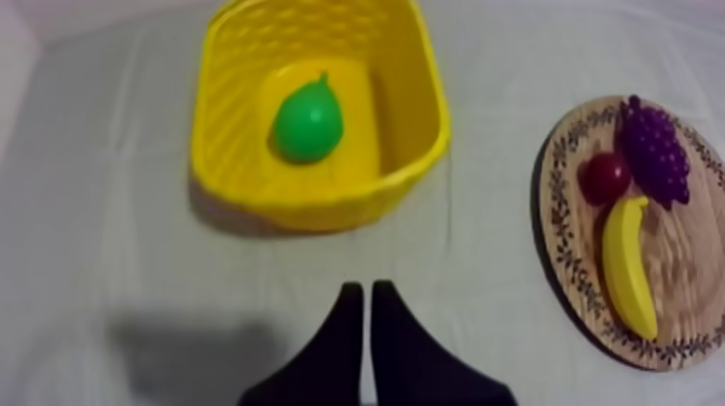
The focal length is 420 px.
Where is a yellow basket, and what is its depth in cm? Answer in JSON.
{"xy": [323, 205], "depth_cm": 27.6}
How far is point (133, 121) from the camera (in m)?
0.431
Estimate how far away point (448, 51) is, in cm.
46.7
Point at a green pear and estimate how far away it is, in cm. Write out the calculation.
Location: (306, 118)
Edges: (275, 134), (340, 109)
Size in pixels = √((340 - 275)² + (134 - 109)²) = 70 px
Real size ≈ 6.4 cm
Depth = focal length · real size / size in pixels = 420 · 6.4 / 70 = 38.4 cm
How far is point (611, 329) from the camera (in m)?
0.332
